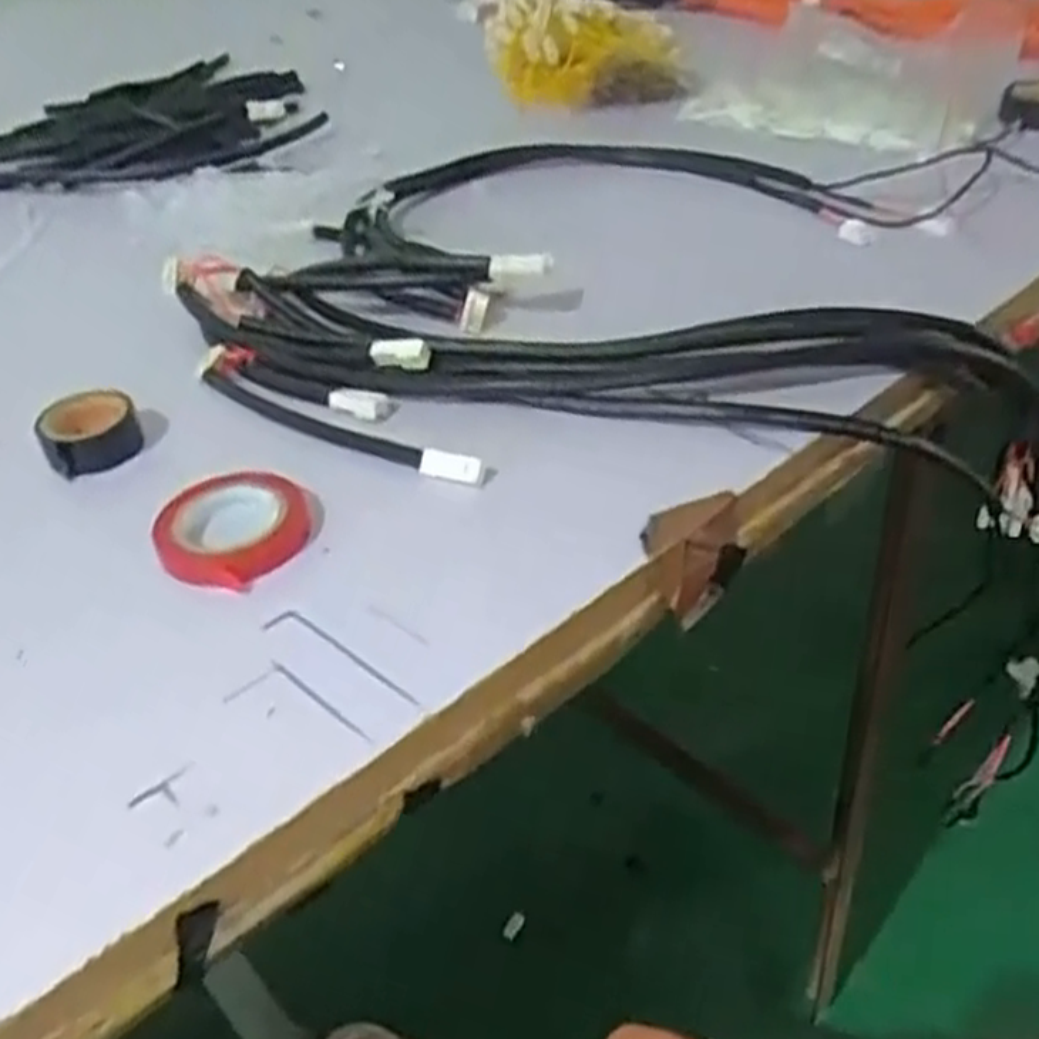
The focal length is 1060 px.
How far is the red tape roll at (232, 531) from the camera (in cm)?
41.2
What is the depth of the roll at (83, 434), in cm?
46.7
